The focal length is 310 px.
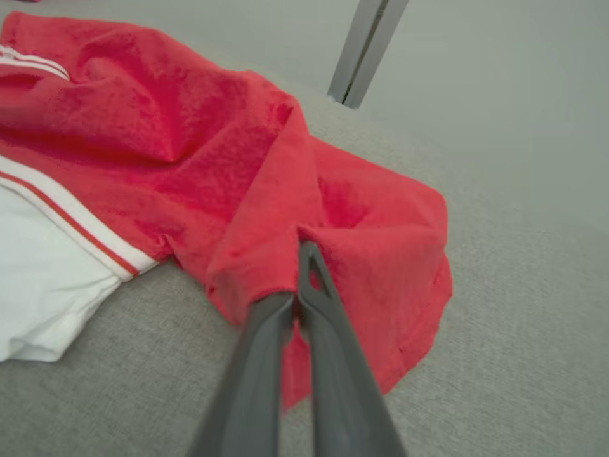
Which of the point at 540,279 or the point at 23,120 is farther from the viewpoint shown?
the point at 540,279

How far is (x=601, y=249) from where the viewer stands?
350 millimetres

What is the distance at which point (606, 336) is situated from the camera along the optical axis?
0.255 m

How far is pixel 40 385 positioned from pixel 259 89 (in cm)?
19.2

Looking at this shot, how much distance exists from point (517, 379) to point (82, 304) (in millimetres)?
254

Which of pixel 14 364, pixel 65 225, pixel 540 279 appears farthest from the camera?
pixel 540 279

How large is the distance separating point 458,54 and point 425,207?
501 mm

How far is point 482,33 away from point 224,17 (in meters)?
0.491

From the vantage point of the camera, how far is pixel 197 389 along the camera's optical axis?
144 millimetres

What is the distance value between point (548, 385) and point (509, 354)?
30 millimetres

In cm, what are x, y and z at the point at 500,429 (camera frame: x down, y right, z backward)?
(11.3, 11.0, -17.8)

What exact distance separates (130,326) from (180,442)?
0.058 m

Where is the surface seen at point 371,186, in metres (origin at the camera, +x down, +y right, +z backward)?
(-0.026, 0.041, -0.196)

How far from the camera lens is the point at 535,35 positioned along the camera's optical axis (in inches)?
19.62

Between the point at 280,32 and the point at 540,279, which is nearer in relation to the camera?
the point at 540,279

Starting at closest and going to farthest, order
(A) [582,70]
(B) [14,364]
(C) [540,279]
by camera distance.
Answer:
(B) [14,364] < (C) [540,279] < (A) [582,70]

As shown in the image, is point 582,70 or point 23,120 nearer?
point 23,120

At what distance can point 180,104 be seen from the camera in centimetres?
20.8

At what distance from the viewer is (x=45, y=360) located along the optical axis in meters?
0.133

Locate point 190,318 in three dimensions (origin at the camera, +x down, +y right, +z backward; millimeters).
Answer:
(48, -60, -161)

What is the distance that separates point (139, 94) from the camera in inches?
8.02

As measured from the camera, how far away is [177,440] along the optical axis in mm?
132

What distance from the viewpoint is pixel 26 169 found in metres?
0.175
